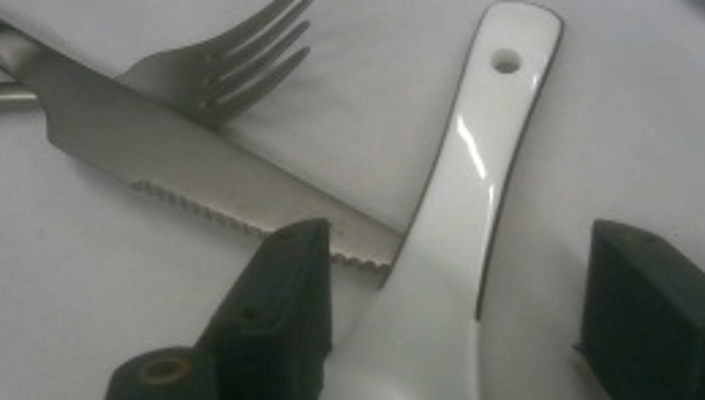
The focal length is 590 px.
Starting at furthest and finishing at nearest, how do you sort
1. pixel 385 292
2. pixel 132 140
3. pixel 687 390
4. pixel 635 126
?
pixel 132 140, pixel 635 126, pixel 385 292, pixel 687 390

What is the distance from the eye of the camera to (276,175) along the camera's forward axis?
12.6 cm

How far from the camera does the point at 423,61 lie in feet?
0.435

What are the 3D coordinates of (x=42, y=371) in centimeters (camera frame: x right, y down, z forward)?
(-6.7, 3.7, 13.3)

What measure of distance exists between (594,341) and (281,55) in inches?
3.75

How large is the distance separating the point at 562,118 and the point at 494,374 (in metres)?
0.054

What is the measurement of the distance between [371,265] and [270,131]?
4.2cm

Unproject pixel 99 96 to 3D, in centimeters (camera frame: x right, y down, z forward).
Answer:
(-5.9, -2.4, 14.5)

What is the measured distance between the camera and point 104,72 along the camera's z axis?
0.504ft

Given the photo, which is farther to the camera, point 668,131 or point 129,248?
point 129,248

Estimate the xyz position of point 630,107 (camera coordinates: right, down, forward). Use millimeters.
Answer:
(57, -19, 118)

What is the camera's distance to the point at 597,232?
84 millimetres

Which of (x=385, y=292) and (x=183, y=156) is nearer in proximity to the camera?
(x=385, y=292)

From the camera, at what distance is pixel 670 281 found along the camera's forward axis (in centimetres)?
7.0

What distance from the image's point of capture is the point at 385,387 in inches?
3.39

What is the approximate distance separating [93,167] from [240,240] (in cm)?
3.6

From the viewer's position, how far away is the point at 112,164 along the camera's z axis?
134 millimetres

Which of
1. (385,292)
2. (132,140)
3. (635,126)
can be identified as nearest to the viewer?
(385,292)

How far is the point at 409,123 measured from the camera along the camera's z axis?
12.9cm

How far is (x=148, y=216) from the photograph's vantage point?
0.454 feet

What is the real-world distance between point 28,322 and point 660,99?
14.5 centimetres

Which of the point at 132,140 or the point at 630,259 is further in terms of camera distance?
the point at 132,140
